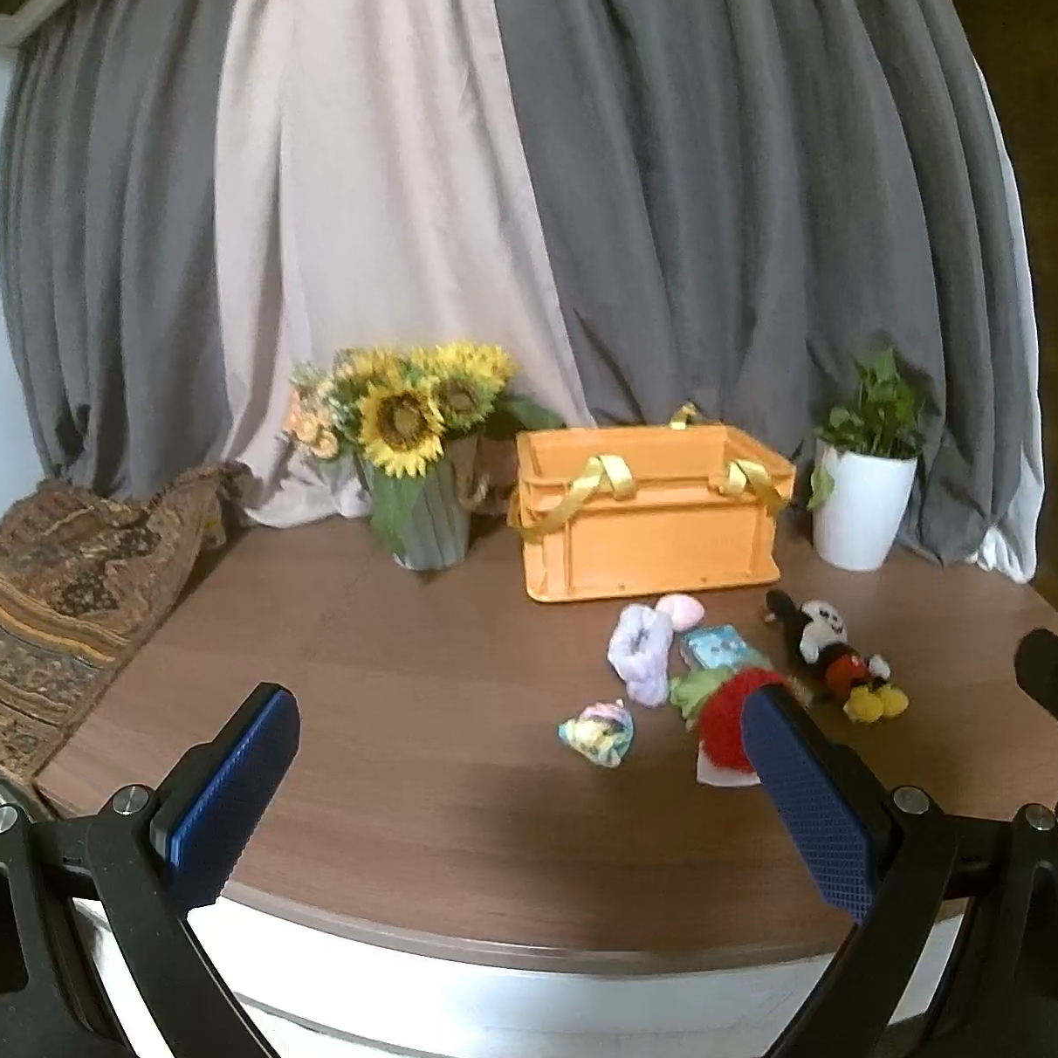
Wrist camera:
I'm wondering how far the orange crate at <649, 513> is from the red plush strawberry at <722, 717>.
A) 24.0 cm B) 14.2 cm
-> A)
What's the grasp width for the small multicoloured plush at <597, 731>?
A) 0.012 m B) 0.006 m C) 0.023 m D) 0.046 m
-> D)
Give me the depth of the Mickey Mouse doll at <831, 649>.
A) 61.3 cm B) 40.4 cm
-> B)
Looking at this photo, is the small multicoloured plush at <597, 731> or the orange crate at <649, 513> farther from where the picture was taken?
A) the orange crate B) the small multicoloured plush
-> A)
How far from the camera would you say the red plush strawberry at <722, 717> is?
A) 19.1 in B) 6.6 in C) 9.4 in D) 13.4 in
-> D)
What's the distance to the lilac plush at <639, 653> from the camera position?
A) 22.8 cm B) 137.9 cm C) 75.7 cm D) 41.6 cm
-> D)
